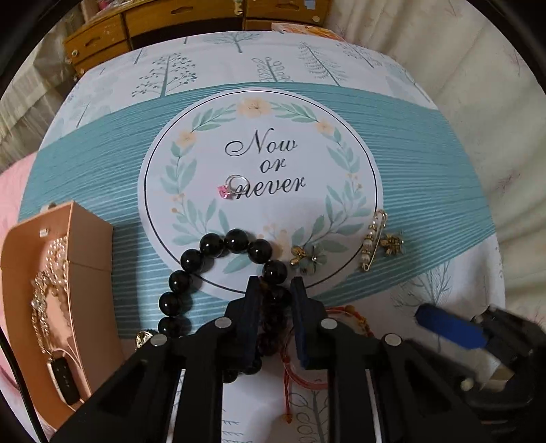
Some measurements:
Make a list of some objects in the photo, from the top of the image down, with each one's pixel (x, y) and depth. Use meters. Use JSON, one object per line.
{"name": "pink gem ring", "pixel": [235, 185], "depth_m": 0.147}
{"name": "pearl safety pin brooch", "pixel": [392, 245], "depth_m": 0.144}
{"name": "gold flower earring", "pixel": [393, 245], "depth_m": 0.144}
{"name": "gold flower earring", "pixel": [307, 258], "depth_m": 0.138}

